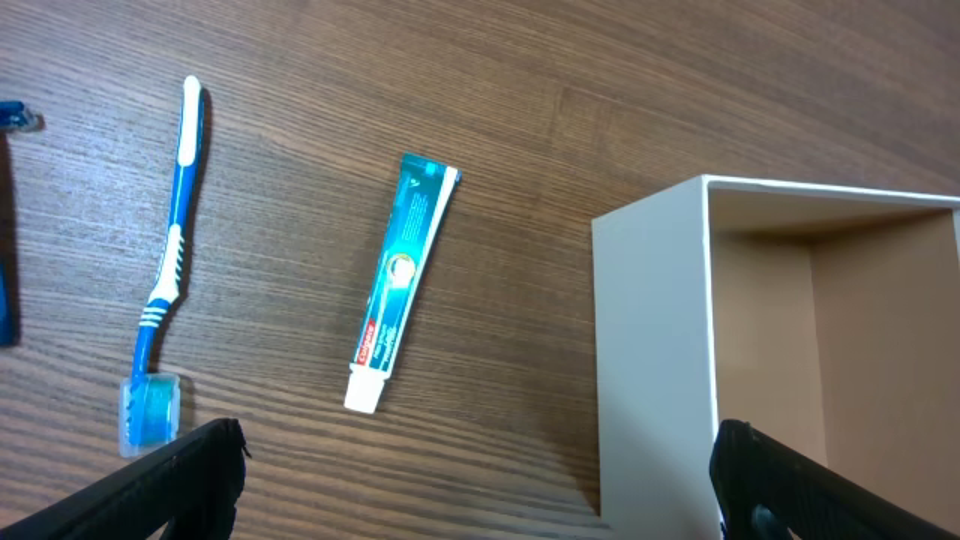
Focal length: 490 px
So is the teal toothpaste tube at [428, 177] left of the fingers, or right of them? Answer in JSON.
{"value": "left"}
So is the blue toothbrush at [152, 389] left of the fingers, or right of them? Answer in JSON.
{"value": "left"}
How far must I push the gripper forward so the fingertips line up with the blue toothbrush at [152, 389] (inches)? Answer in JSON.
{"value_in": 4.2}
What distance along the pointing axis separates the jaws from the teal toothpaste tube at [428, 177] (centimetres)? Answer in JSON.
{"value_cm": 20.2}
